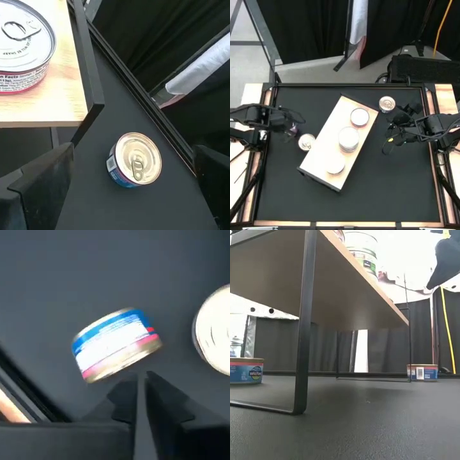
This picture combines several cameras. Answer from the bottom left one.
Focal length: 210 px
will need to grip the blue-and-pink tin located at (116, 345), how wide is it
In cm, please. No need to be exact.
~5 centimetres

depth from camera for the blue-and-pink tin located at (116, 345)
In cm, please. No need to be exact.
~17 centimetres

Report the longest visible dimension of the blue-and-pink tin located at (116, 345). In cm, please. No need to be exact.
~7 centimetres

